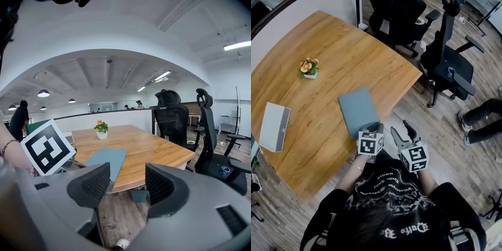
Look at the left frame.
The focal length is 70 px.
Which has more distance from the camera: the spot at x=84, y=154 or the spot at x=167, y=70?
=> The spot at x=167, y=70 is the farther one.
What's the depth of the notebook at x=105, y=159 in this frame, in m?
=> I'd estimate 0.30 m.
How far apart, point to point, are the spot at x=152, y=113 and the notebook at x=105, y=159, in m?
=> Approximately 1.22 m.
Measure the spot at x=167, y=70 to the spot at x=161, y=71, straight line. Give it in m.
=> Close to 0.37 m.
